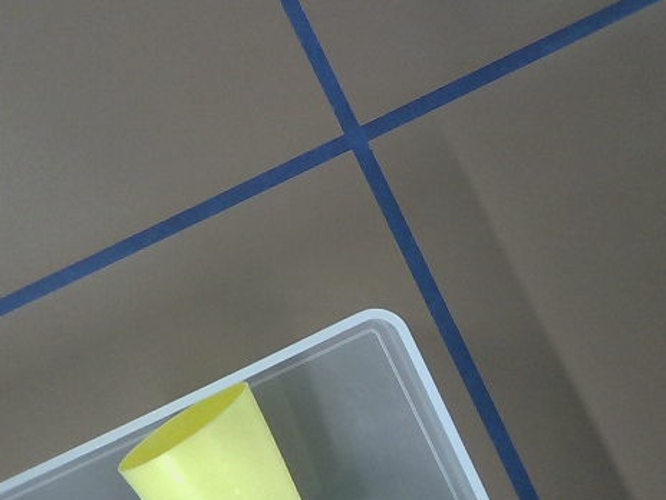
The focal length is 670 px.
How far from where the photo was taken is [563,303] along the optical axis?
1.220 ft

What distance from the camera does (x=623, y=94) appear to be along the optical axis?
1.223ft

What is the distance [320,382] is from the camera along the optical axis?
1.241 feet

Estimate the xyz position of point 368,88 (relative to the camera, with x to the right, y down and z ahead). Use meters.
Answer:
(0.020, -0.093, 0.382)

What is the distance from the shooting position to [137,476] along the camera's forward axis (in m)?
0.307

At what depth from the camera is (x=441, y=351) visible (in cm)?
37.5

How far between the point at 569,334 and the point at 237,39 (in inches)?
9.89

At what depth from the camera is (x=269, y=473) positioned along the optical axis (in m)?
0.326

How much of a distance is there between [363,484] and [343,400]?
0.047m

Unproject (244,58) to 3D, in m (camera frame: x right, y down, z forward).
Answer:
(-0.052, -0.113, 0.386)

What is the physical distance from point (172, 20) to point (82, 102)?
0.073 metres

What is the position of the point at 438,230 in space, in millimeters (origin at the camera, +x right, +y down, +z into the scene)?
(59, -11, 377)

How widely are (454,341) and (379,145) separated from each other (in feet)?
0.385

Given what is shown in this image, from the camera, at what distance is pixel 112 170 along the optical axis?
15.33 inches

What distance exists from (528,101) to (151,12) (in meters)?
0.227

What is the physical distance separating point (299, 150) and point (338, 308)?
9.3 cm

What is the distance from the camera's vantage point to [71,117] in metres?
0.392

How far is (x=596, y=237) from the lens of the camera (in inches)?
14.64
